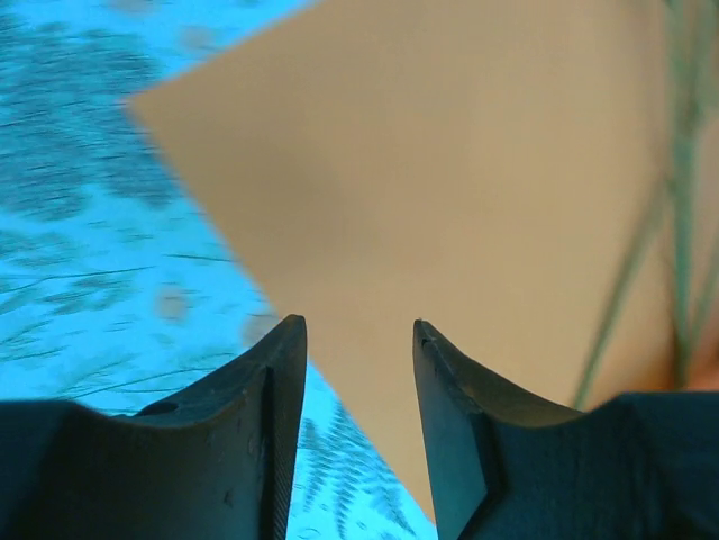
Q: Is the separation between pixel x=591, y=47 and the camera under 10 cm?
A: Nope
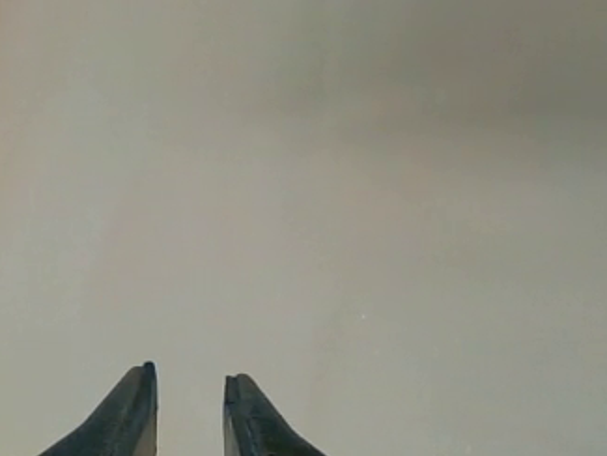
Q: Is the separation between pixel x=172, y=339 and the camera under 58 cm?
A: Yep
